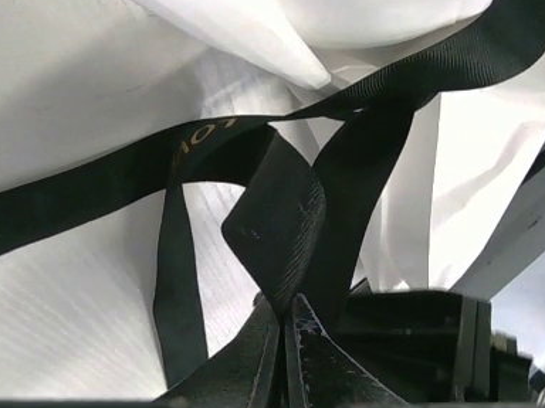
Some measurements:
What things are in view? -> Black ribbon, white material, black gripper
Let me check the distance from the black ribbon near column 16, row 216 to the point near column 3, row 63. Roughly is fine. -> around 5 cm
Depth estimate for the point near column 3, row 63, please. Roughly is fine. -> around 16 cm
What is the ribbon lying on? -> The ribbon is lying on white material.
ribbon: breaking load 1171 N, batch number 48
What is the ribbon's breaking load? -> 1171 N
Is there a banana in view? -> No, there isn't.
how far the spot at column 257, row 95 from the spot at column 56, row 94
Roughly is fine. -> around 7 cm
